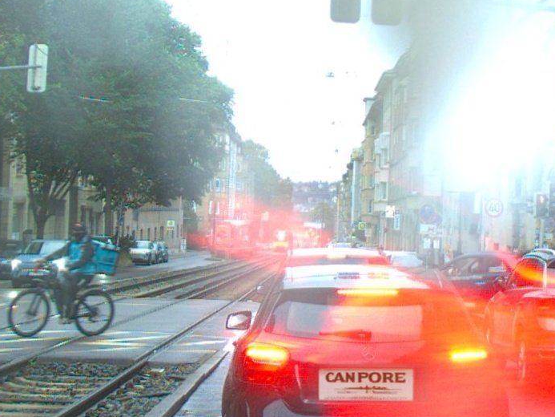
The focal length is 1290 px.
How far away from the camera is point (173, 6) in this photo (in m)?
80.2

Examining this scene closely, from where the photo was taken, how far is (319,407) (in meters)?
7.46

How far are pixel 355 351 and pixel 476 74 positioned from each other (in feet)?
165

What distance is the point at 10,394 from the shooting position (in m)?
14.4

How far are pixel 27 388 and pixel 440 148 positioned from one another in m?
58.6

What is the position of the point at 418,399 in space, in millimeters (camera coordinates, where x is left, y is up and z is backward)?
(-824, -1067, -7516)

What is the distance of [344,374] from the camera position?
7522 millimetres

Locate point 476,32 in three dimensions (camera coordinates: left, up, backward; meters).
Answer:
(-8.77, 7.38, -56.85)

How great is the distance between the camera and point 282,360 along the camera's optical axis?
7.62 meters

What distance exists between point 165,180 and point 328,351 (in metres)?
71.3

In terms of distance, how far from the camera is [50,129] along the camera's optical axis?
55.5 m

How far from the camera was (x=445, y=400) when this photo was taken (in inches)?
297

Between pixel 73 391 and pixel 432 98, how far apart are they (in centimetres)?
5945

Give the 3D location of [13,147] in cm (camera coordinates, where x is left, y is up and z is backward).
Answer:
(1363, 296, -6815)

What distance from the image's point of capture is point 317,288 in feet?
25.1

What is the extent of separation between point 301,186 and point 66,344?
12.1 m

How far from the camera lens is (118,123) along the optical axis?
184 feet
